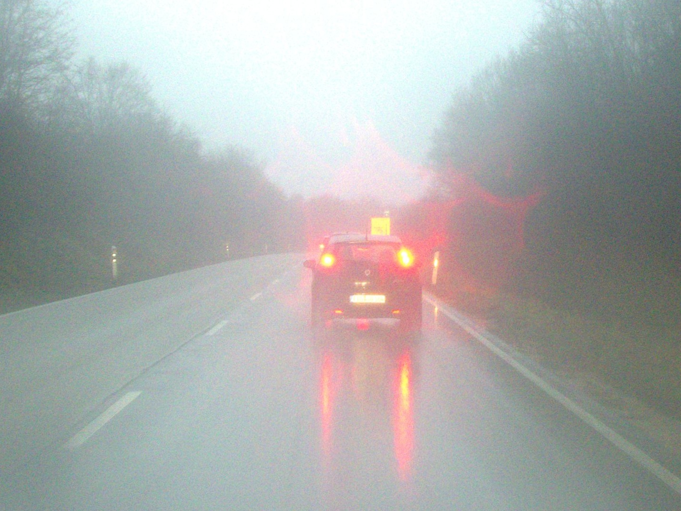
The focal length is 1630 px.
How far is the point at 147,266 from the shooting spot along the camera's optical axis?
46.9 metres

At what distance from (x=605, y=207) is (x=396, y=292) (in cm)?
2407

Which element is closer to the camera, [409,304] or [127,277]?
[409,304]

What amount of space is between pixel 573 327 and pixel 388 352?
9.34 ft

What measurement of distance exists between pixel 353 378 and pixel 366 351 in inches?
17.3

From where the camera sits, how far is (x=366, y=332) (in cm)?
2342

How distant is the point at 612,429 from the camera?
41.7ft

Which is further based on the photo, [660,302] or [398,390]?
[660,302]

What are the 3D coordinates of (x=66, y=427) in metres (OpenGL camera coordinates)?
(-2.09, -1.30, -12.44)

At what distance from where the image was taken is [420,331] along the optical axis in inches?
927

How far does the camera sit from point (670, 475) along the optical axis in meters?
10.3

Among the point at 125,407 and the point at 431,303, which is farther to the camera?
the point at 431,303

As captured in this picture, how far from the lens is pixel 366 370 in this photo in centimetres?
2340

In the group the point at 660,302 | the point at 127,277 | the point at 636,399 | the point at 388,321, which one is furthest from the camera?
the point at 127,277

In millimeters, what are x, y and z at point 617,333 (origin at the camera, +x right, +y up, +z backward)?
(3858, -1077, -22694)

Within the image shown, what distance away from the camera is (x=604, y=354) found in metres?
19.7

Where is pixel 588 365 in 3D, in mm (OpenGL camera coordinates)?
(2709, -1194, -17813)

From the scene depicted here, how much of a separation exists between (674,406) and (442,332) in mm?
9235

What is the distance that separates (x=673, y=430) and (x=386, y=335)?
1067 centimetres

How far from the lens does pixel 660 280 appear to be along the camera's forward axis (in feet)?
108

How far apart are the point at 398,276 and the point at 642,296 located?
1114 centimetres

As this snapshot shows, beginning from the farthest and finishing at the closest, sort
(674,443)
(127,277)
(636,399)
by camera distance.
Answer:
(127,277) > (636,399) > (674,443)

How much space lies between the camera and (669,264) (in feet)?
116
